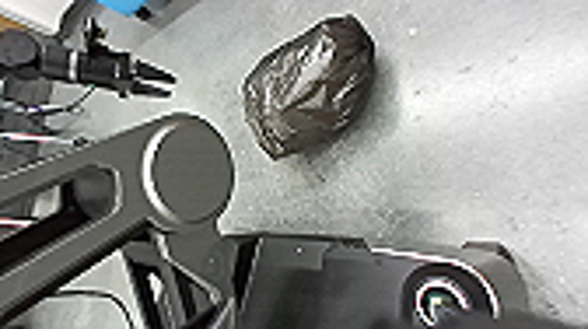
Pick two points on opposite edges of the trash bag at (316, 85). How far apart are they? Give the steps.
Real span ≈ 32.1 cm
Opposite edges: (252, 124), (372, 52)
Apparent span = √((372 - 252)² + (124 - 52)²) = 140 px
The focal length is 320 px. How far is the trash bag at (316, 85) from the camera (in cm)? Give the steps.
Depth = focal length × real span / apparent span = 320 × 32.1 / 140 = 73.4 cm
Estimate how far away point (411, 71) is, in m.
0.760
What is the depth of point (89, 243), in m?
0.264
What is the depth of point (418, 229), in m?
0.675
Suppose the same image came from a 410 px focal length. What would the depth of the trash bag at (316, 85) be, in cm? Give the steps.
Depth = focal length × real span / apparent span = 410 × 32.1 / 140 = 94.0 cm
